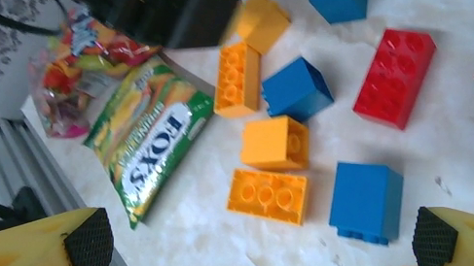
Suppose someone exchanges the positions of the red lego at 385,100 and the yellow brick at 275,142; where would the red lego at 385,100 sit relative to the yellow brick at 275,142 in the photo, left or right?
1) left
2) right
1) left
After rotating the image a quarter turn to the right, would the red lego at 385,100 sit above or below the yellow brick at 275,142?
1) above
2) below
2) below
